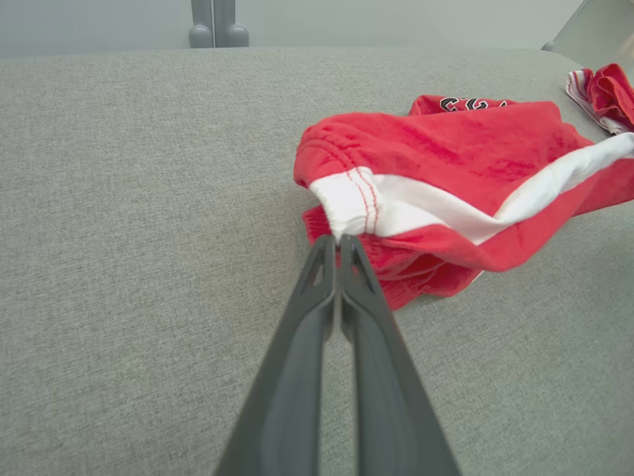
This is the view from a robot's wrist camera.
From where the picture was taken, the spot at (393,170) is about 132 mm away.
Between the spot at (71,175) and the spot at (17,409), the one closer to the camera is the spot at (17,409).
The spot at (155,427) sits 156 mm from the camera.
